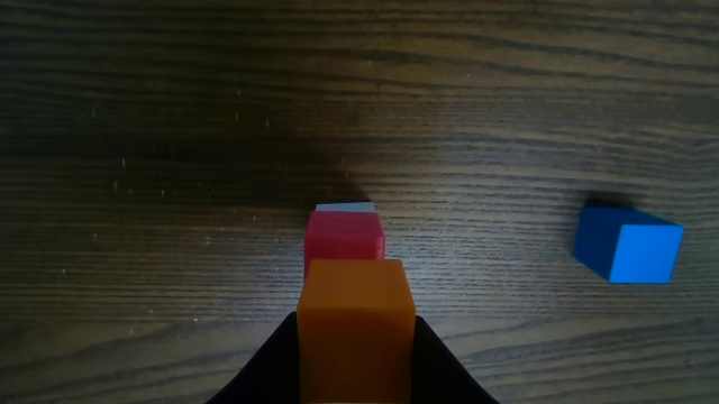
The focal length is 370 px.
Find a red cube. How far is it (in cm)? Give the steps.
Pixel: (345, 237)
Endpoints: (304, 241), (381, 225)
Apparent span = √((381 - 304)² + (241 - 225)²) = 79 px
Physical span ≈ 2.7 cm
Distance = focal length · physical span / apparent span = 370 · 2.7 / 79 = 12.6 cm
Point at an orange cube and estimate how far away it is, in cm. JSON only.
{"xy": [356, 320], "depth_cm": 7.9}
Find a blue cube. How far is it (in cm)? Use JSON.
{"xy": [629, 247], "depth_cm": 14.7}
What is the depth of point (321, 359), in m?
0.080
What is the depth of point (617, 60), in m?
0.154
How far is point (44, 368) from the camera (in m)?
0.182
